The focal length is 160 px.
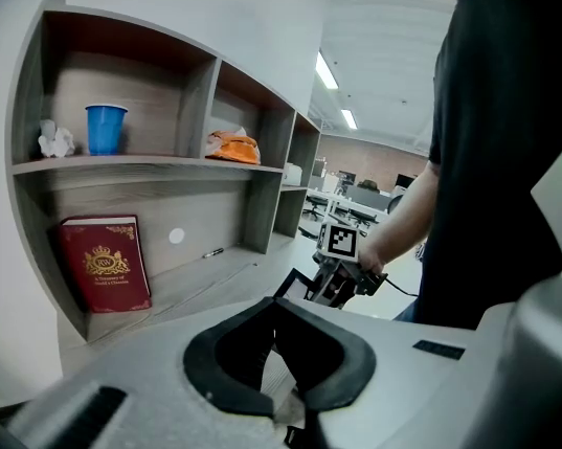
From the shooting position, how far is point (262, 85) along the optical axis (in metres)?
0.306

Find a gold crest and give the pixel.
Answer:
(106, 264)

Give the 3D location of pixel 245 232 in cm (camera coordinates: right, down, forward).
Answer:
(-15.6, 3.7, 68.0)

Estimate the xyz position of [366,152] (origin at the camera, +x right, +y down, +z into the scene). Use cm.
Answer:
(268.4, -222.5, 434.7)

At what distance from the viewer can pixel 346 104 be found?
3204mm

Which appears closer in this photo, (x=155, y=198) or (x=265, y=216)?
(x=155, y=198)

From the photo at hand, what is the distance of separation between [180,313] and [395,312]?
2.092 meters

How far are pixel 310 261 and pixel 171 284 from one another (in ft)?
1.739

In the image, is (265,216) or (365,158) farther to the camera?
(365,158)

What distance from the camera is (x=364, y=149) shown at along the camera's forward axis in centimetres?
436.0

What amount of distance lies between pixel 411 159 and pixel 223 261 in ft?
18.654

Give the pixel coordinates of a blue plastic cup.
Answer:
(106,128)

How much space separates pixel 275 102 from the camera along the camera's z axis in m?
0.406

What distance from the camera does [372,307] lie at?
151.7 centimetres

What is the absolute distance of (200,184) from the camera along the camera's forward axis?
1.381 ft

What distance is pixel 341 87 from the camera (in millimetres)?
2556

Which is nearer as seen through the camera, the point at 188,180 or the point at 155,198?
the point at 155,198

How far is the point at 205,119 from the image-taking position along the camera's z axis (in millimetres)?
242

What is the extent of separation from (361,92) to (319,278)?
394.7 cm
